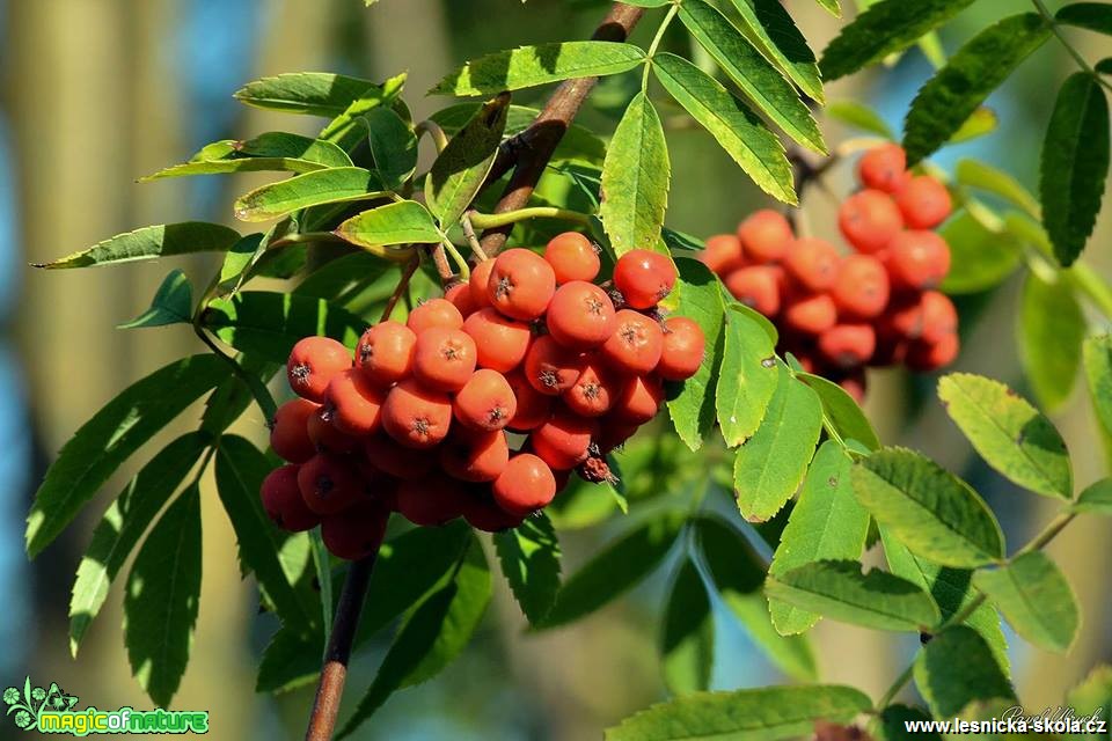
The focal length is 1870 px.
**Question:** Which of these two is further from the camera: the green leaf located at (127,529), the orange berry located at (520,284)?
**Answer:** The green leaf.

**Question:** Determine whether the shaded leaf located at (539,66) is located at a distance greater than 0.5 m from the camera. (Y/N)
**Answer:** N.

